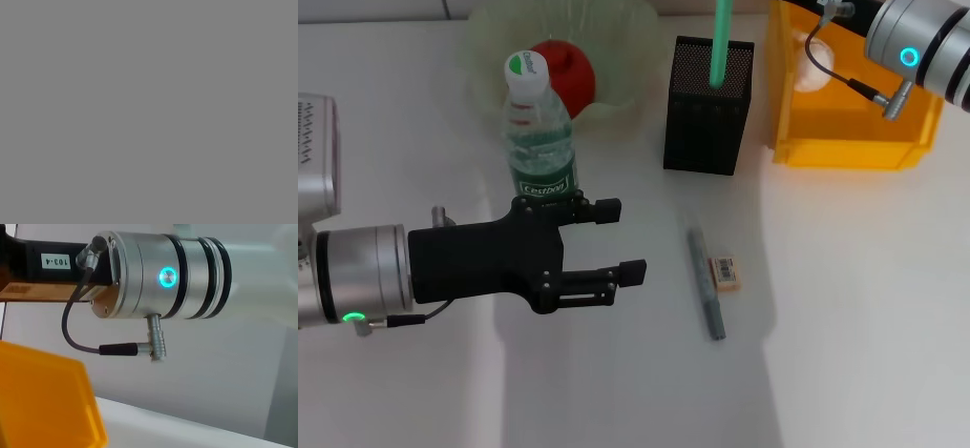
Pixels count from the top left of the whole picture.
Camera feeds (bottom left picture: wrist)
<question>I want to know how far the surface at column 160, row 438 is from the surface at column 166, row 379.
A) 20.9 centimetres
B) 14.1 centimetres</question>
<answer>B)</answer>
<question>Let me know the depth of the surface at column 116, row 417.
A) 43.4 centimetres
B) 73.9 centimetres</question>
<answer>B)</answer>
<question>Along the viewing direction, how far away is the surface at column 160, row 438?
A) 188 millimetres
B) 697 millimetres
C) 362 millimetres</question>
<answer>B)</answer>
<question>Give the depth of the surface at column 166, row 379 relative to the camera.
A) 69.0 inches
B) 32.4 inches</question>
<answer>B)</answer>
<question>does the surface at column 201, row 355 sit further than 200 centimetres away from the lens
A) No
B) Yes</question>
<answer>A)</answer>
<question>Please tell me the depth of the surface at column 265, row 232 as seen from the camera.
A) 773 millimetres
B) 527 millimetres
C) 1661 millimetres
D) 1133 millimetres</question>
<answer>A)</answer>
